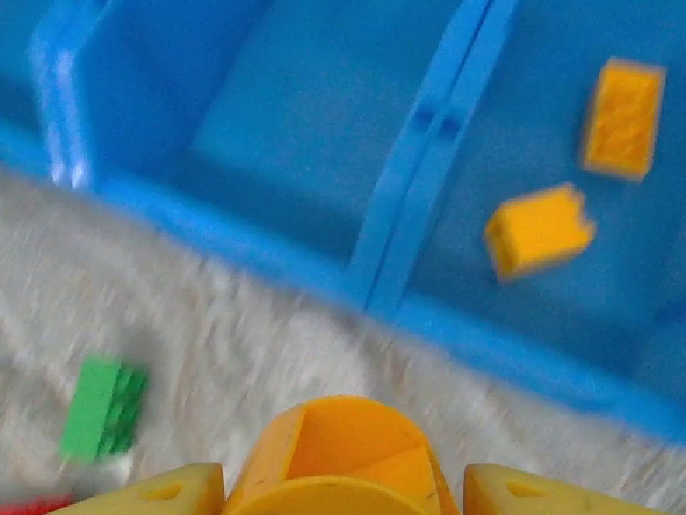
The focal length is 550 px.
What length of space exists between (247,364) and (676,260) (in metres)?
0.236

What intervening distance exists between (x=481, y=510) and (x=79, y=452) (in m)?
0.228

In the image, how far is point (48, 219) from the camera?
1.053 feet

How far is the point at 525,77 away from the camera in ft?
1.097

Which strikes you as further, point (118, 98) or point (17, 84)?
point (17, 84)

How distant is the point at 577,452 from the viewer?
10.82 inches

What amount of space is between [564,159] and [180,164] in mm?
224

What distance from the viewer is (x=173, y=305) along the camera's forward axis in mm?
304

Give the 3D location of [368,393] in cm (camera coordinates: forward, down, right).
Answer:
(28.7, 7.2, 1.3)

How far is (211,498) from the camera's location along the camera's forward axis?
8.2 cm

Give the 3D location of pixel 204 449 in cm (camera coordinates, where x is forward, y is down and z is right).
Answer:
(28.0, 10.0, -7.2)

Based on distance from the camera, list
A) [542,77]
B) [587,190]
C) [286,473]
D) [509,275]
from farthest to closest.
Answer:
[542,77] → [587,190] → [509,275] → [286,473]

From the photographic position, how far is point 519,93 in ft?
1.088

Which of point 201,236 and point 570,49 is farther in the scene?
point 570,49

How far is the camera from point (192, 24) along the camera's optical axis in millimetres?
289

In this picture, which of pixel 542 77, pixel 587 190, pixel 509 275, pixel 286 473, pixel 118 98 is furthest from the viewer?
pixel 542 77

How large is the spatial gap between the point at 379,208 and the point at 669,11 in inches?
8.94

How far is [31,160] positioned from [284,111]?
0.459ft

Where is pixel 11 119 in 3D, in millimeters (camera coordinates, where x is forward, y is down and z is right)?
(336, -84, -203)

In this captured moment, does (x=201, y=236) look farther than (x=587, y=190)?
No

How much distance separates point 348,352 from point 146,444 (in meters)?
0.116

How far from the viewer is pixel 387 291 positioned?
0.234 meters

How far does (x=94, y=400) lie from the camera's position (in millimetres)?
259
